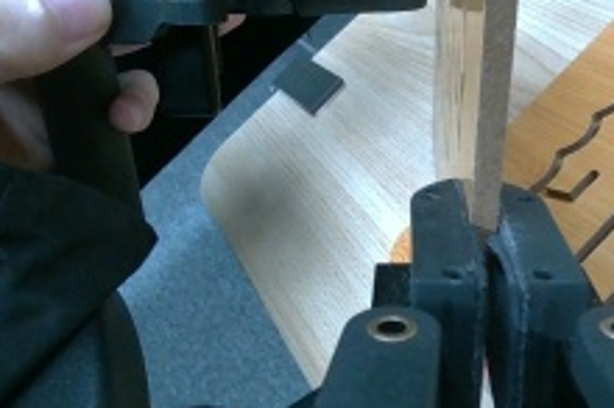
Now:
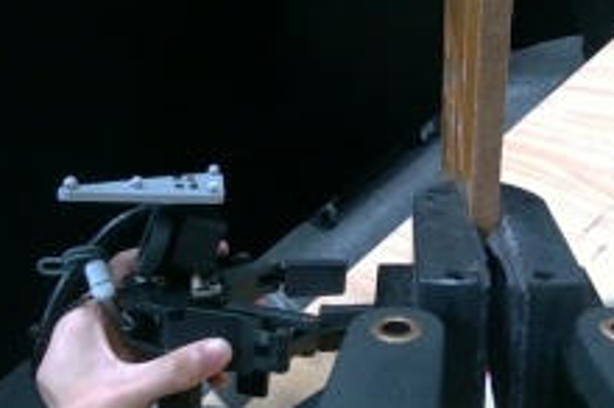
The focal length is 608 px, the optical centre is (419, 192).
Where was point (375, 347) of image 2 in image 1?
on the gripper
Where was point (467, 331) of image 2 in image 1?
on the gripper
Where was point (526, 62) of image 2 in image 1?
out of view
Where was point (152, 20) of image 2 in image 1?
out of view
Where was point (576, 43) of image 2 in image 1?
out of view
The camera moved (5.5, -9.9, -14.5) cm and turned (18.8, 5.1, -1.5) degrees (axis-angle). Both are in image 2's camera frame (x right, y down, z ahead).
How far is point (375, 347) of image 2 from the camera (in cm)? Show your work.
Match in image 1: it moves with the camera, so can't triangulate
Estimated depth ~ 6.8 cm
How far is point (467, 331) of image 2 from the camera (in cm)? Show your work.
Match in image 1: it moves with the camera, so can't triangulate
Estimated depth ~ 8.0 cm
